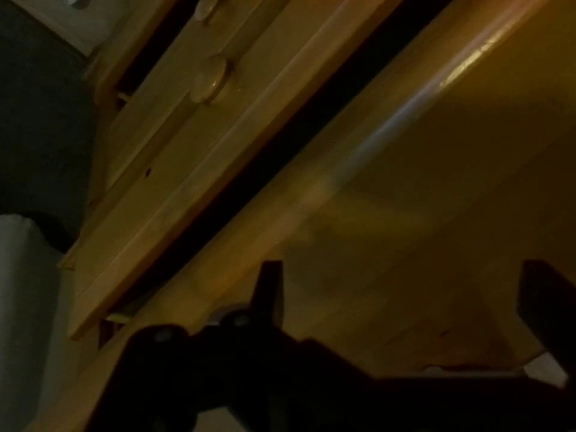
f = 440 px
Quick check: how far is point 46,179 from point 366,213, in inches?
About 45.3 in, straight-line.
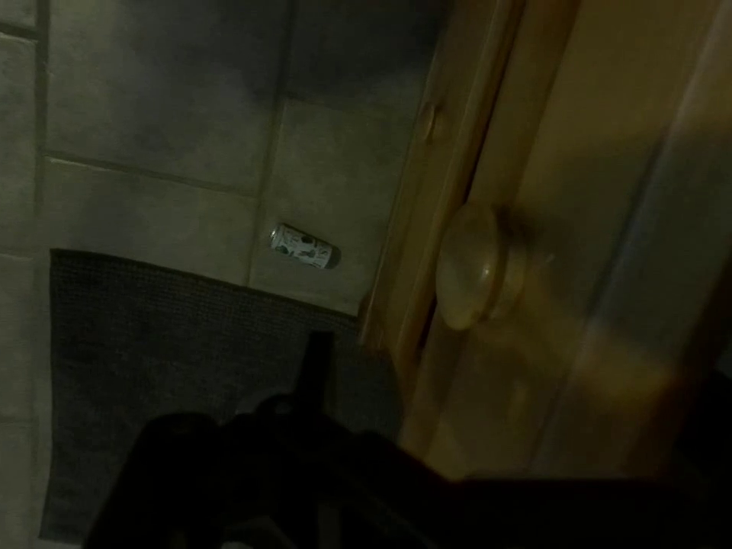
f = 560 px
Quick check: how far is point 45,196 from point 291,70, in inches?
About 16.1 in, straight-line.
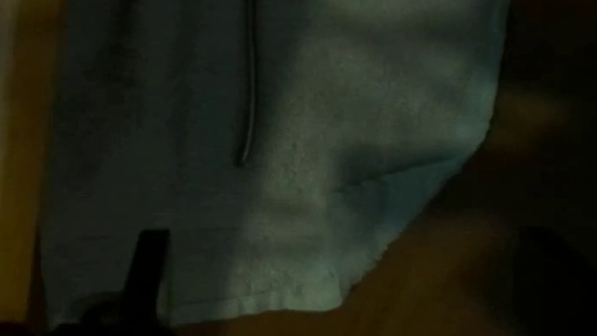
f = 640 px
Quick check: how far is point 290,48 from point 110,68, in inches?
About 3.3 in, straight-line.
